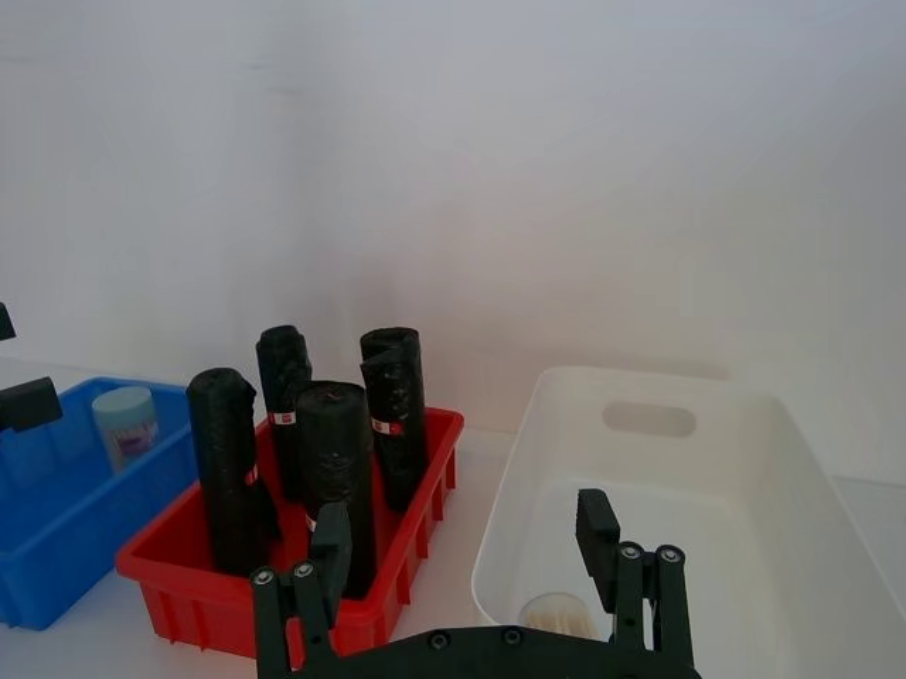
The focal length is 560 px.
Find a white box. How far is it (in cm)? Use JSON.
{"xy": [705, 467], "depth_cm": 48.6}
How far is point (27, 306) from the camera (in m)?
0.747
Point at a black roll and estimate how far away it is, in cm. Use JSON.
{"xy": [391, 350], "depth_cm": 42.6}
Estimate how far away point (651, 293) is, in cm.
51.7
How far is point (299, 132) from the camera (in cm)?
55.4
